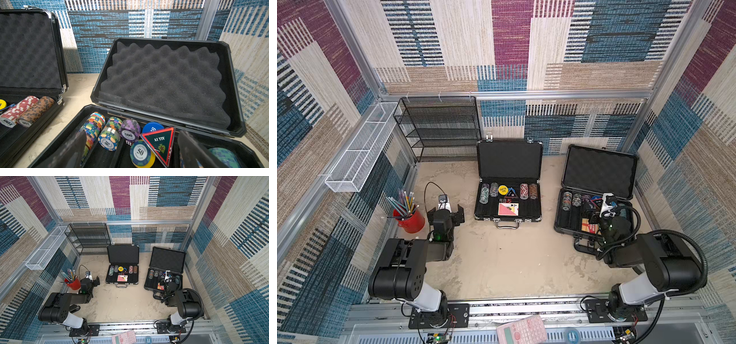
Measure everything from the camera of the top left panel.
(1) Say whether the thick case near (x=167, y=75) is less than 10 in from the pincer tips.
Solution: Yes.
